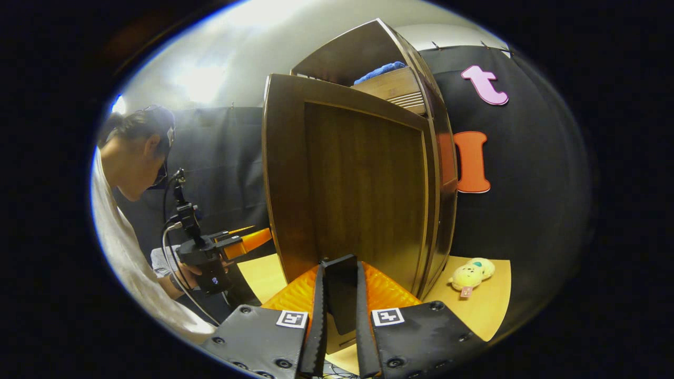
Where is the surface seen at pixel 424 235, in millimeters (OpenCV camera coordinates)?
(183, 101, 314)

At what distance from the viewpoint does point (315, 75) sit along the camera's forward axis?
805 mm

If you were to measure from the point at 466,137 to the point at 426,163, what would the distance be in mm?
656

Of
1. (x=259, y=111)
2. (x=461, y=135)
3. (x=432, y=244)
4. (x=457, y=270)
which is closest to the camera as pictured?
(x=432, y=244)

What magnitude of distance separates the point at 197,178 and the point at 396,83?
1.594 metres

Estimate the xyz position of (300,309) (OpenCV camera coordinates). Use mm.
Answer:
(-22, 76, 73)

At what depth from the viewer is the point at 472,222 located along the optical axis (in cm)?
68.6

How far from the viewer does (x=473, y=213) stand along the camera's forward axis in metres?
0.679

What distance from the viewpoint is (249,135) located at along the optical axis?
150.3 centimetres

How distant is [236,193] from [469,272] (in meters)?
1.800

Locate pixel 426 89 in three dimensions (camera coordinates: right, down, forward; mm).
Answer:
(204, -272, 275)

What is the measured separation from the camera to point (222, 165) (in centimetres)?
127.7

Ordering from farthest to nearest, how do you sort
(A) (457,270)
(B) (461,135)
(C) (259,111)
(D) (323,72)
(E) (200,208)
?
1. (C) (259,111)
2. (E) (200,208)
3. (D) (323,72)
4. (B) (461,135)
5. (A) (457,270)

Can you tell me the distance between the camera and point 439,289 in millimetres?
497

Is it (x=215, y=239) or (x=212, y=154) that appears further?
(x=212, y=154)

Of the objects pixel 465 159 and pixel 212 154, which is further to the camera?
pixel 212 154

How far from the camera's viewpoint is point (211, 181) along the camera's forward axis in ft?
3.903

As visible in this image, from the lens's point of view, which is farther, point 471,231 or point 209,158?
point 209,158

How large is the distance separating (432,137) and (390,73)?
8.25 inches

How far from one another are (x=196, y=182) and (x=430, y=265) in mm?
1681

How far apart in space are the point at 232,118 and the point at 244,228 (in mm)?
1286

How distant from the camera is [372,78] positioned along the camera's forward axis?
36.7cm

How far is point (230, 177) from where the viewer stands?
1.335 metres
